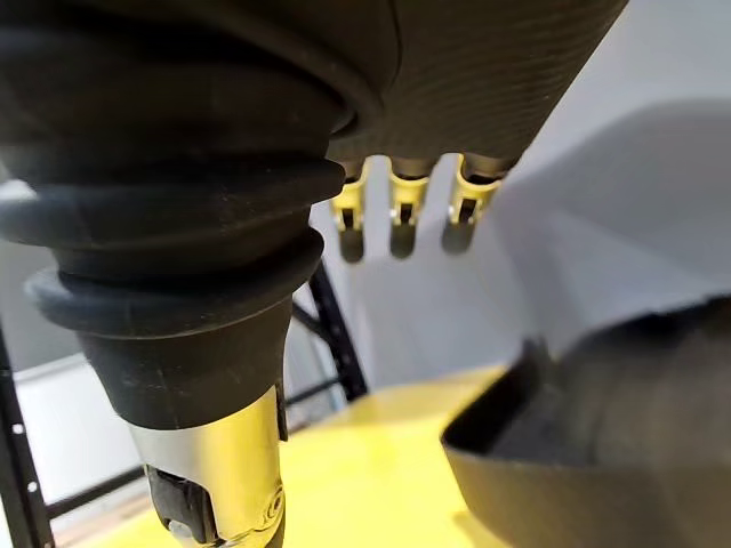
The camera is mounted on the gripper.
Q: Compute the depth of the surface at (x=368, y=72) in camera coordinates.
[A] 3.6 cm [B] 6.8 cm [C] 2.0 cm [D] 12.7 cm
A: [B]
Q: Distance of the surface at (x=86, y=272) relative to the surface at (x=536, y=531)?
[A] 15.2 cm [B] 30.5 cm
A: [A]
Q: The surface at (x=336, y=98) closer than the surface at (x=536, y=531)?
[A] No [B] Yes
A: [B]
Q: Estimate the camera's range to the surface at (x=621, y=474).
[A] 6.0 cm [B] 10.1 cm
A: [B]
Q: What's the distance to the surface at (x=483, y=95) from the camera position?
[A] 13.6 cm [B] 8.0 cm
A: [B]
